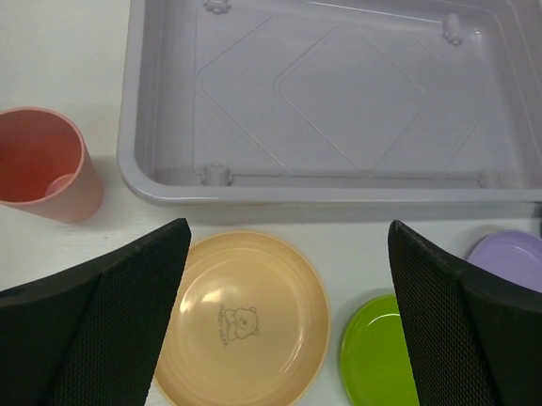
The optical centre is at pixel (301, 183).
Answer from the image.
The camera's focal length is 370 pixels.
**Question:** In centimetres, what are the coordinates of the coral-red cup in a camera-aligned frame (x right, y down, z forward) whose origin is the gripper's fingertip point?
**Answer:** [-27.1, -2.0, 25.7]

